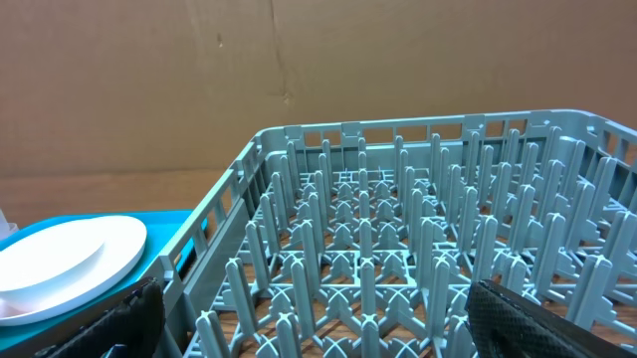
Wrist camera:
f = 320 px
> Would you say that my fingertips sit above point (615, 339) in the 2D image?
Yes.
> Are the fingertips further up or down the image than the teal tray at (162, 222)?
The fingertips are further down in the image.
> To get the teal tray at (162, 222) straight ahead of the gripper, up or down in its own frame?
To aim directly at the teal tray at (162, 222), the end effector must shift, in its own frame, down.
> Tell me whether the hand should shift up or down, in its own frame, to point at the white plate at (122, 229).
In the gripper frame, the vertical direction toward the white plate at (122, 229) is down.
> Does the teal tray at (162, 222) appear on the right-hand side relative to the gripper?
No.
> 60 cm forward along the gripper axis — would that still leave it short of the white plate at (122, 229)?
No.
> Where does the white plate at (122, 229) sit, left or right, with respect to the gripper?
The lateral correction needed for the white plate at (122, 229) is to the left.
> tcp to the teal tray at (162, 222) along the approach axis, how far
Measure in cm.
The approach depth from the fingertips to the teal tray at (162, 222) is about 33 cm.
